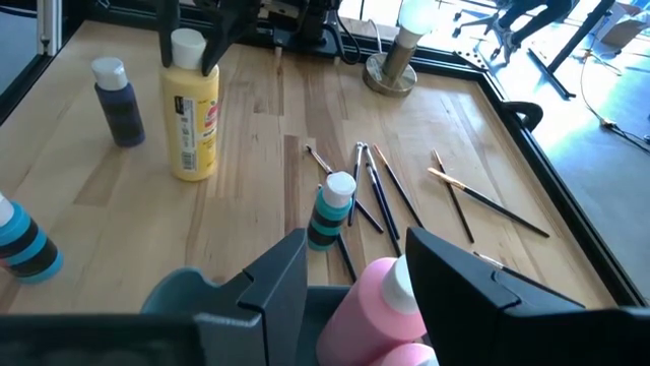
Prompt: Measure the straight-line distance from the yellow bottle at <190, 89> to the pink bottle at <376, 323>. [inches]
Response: The distance is about 9.4 in.

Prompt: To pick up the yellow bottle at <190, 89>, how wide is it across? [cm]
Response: About 4.7 cm, judging by the image.

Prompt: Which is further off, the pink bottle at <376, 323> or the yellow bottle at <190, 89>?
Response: The yellow bottle lies farther out.

